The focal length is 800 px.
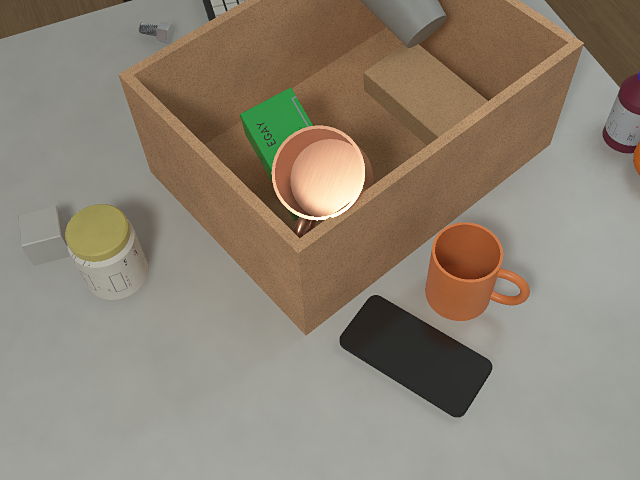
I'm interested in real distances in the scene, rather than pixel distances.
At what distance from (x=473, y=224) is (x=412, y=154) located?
0.187 metres

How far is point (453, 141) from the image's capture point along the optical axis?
31.34 inches

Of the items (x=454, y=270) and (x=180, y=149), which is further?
(x=454, y=270)

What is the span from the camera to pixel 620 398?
82.0 centimetres

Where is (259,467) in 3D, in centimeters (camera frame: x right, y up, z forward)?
(-6.0, -22.5, 79.2)

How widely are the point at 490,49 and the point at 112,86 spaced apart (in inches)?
19.60

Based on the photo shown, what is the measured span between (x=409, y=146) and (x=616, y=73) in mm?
1213

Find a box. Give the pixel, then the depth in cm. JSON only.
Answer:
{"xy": [421, 92], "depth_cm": 93.2}

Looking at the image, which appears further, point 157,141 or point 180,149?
point 157,141

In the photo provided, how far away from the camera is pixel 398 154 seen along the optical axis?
3.269 ft

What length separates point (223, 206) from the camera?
0.829 meters

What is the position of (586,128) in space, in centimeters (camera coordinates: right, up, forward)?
(33.8, 14.1, 101.5)

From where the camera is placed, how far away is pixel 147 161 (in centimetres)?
97.7

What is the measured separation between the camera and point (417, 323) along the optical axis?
2.833ft

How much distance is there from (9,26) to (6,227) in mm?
1394

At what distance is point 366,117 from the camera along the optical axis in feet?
3.381

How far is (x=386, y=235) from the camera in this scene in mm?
837

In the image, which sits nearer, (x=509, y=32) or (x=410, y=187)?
(x=410, y=187)
